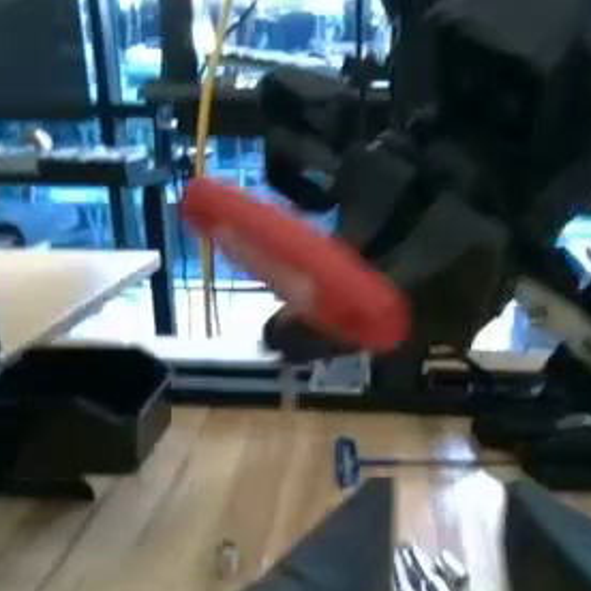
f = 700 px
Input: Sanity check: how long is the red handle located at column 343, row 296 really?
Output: ~7.1 centimeters
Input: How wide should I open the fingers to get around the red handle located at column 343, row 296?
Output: ~1.8 centimeters
